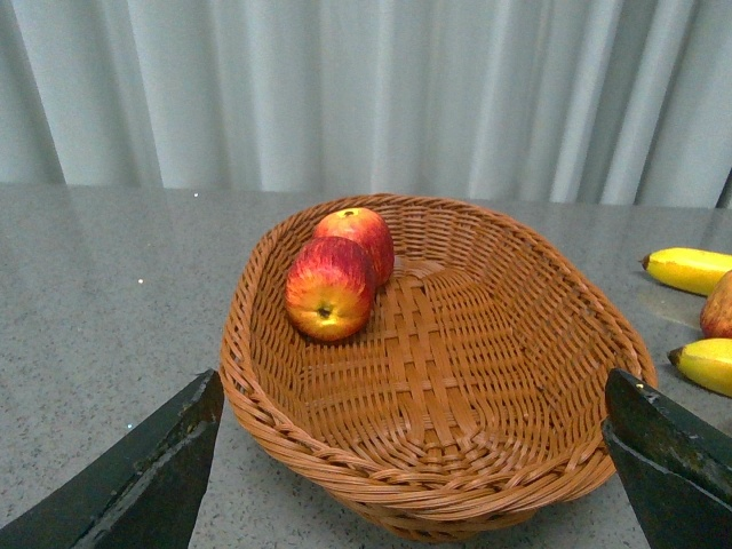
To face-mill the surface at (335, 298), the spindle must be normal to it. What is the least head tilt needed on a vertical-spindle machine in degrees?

roughly 88°

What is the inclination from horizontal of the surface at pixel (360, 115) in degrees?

roughly 89°

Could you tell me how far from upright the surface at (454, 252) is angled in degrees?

roughly 21°

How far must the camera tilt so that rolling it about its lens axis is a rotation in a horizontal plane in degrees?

roughly 62°

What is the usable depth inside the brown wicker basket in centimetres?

roughly 5.7cm

